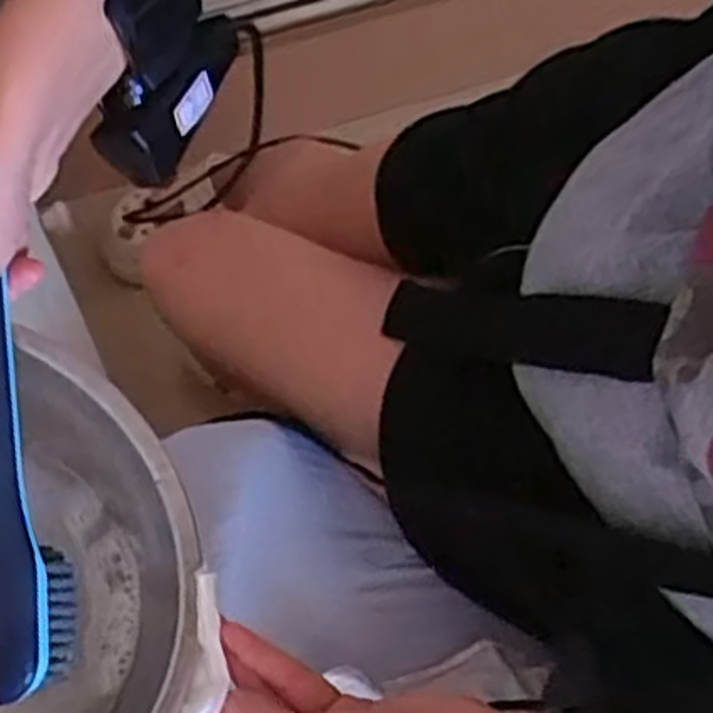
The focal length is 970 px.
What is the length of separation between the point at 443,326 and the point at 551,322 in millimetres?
91

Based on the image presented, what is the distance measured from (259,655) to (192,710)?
3.4cm

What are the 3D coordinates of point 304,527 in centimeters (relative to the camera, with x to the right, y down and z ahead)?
(-2.9, 9.7, 54.6)

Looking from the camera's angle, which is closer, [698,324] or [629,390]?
[698,324]

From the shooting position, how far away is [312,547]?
0.542 metres

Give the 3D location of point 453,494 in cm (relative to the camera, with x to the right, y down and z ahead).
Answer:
(4.7, 6.9, 48.7)

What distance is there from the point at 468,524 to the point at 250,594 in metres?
0.121

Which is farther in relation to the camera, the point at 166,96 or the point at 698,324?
the point at 166,96

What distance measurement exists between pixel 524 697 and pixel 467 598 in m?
0.072

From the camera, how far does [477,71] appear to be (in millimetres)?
1452

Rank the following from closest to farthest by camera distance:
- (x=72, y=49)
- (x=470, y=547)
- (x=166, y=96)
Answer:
(x=72, y=49) → (x=166, y=96) → (x=470, y=547)

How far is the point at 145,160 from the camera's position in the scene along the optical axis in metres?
0.408

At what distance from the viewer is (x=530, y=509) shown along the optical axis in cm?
46.1

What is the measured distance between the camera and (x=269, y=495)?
548mm

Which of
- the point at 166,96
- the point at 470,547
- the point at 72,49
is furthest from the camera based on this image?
the point at 470,547

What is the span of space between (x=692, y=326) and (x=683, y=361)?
0.047 feet

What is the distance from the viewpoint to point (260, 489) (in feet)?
1.797

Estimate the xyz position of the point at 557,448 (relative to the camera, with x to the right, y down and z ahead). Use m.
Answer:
(0.090, 0.045, 0.466)

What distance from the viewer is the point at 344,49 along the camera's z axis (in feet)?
4.328

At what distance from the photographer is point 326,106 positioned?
1.392 metres

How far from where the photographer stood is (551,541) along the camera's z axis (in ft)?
1.539

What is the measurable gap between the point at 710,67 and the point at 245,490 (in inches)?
11.51
